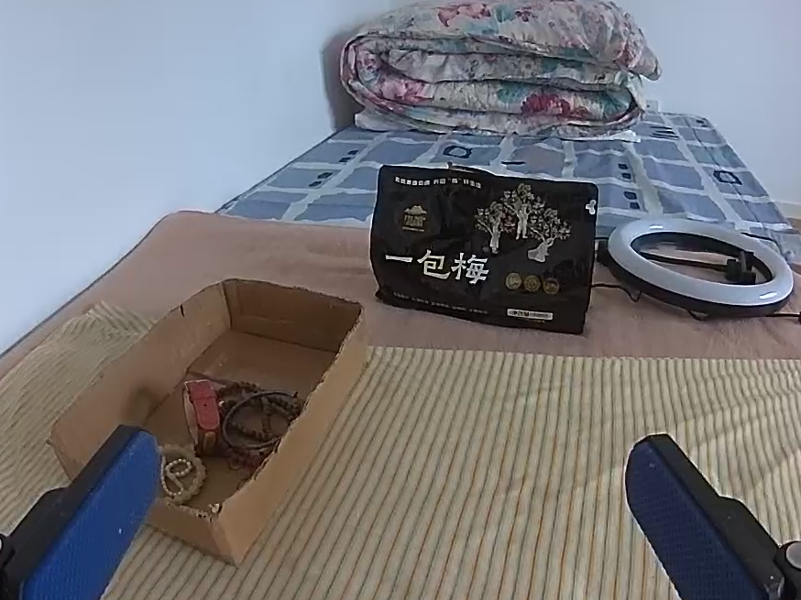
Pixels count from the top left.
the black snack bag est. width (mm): 151
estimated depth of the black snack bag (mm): 577
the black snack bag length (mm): 234
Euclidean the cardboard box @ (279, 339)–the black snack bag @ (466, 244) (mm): 214
